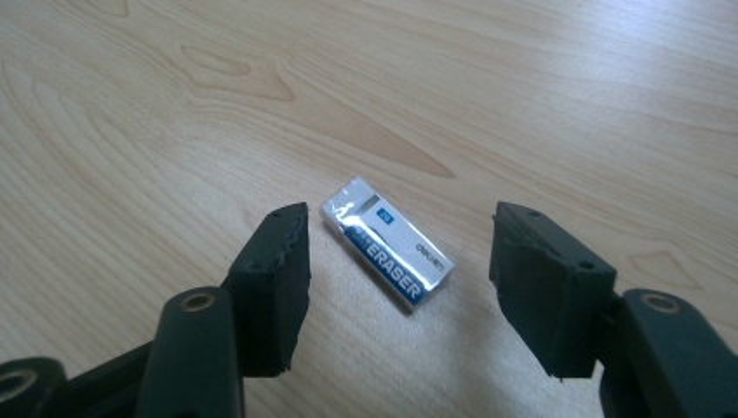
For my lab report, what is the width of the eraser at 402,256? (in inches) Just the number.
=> 0.7
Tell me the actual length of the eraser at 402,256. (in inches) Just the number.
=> 1.7
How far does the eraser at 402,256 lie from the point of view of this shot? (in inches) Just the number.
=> 4.5
